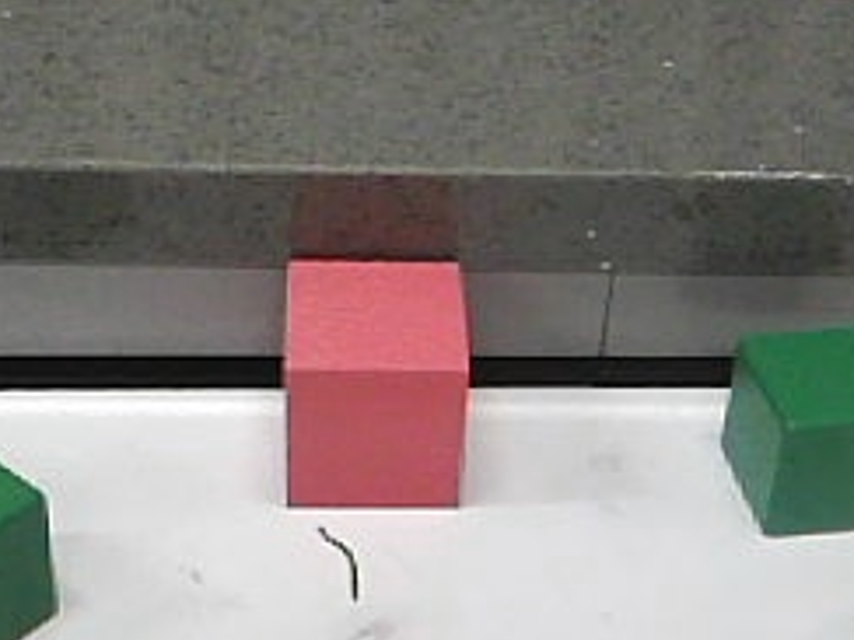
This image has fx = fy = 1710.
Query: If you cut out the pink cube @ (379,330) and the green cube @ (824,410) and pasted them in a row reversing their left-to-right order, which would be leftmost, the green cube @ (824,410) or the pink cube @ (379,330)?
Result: the green cube
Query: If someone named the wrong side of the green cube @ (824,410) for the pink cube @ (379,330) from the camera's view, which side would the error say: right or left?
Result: right
